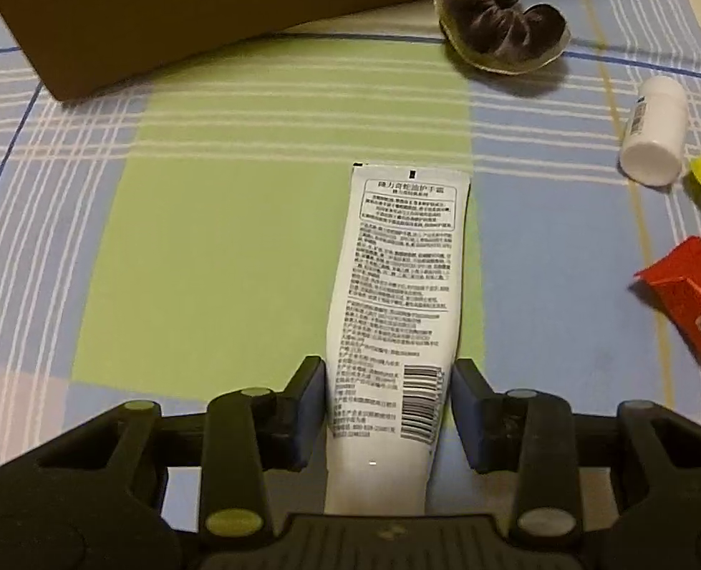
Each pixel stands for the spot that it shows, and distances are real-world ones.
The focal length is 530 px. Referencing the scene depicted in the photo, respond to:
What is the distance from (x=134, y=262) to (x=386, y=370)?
4.16 inches

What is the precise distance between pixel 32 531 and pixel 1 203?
205 mm

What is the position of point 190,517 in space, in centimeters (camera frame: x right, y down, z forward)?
(-5.1, 7.4, 15.4)

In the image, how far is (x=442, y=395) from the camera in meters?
0.154

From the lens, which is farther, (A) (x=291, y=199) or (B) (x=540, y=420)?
(A) (x=291, y=199)

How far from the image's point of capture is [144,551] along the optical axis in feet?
0.183

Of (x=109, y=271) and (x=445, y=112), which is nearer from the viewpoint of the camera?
(x=109, y=271)

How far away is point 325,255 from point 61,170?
12.9cm

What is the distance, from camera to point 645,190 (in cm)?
20.1

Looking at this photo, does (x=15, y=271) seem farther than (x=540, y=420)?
Yes

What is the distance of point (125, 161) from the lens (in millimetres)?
212

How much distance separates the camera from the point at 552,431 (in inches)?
3.36

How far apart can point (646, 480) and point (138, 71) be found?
0.249 metres

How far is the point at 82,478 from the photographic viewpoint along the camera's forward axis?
0.223 feet

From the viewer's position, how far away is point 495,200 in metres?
0.200

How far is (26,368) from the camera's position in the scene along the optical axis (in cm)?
17.8

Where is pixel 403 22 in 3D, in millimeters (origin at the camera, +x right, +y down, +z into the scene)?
(24, -127, 236)

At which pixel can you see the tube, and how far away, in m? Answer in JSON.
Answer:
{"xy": [394, 301], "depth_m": 0.168}
